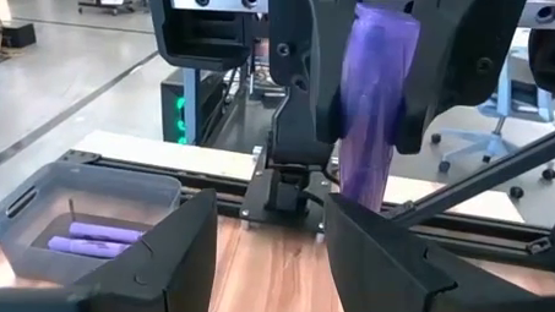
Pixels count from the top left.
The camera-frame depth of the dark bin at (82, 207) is 556 mm.
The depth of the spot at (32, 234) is 490 mm.
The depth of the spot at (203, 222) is 83 mm.
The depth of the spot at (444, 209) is 534 mm.
